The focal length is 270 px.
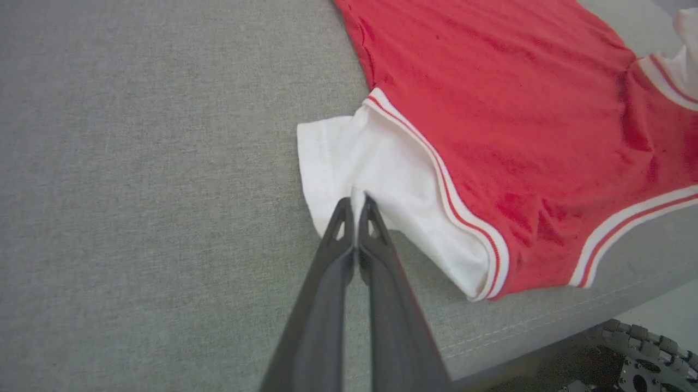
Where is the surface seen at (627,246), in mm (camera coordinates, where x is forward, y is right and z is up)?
(195, 216, -47)

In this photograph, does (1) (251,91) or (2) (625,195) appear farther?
(2) (625,195)

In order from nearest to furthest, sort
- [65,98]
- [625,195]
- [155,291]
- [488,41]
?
[155,291] → [65,98] → [625,195] → [488,41]

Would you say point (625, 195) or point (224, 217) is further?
point (625, 195)

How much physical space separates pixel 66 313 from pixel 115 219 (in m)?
0.05

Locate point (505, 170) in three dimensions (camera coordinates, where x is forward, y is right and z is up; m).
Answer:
(0.189, 0.112, 0.012)

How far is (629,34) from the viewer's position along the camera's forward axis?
0.34m

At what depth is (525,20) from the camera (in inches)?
10.68

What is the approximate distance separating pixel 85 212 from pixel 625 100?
1.426ft

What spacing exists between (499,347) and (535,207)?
9.2 centimetres

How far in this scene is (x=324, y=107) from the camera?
0.601 feet

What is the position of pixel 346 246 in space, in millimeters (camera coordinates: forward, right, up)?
(80, -1, -18)

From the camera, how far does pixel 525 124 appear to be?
208 millimetres

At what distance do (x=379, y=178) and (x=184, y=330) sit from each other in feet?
0.42

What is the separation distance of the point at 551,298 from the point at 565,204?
66 millimetres

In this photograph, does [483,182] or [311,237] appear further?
[483,182]

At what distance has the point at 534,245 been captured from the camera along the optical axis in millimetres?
167

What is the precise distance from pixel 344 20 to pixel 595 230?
9.96 inches

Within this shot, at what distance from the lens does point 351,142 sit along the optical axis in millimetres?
166

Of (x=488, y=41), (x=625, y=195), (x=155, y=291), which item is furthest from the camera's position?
(x=488, y=41)

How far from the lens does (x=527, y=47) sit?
9.56 inches

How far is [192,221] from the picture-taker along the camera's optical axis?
0.474 feet

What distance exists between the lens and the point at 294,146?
16.9cm
